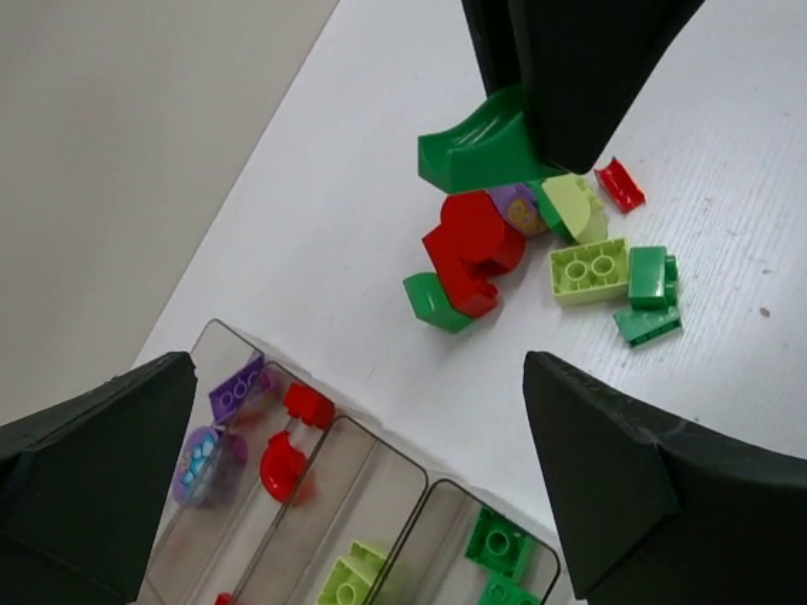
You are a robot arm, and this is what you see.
If the items were numbered upward starting from the bottom of the picture, which of the red curved lego located at (x=616, y=181) or the red block located at (x=303, y=402) gets the larger number?
the red curved lego

Sweeping your eyes left to right across the picture, which one do you see second, the red block located at (x=303, y=402) or the red curved lego located at (x=616, y=181)?
the red curved lego

To tow the red curved lego located at (x=616, y=181) toward the nearer side edge of the picture, do you pull it right?
yes

To close the gap between the green brick located at (x=591, y=271) and the red block located at (x=303, y=402) by moving only the red block located at (x=303, y=402), which way should the arm slide it in the image, left or right?
right

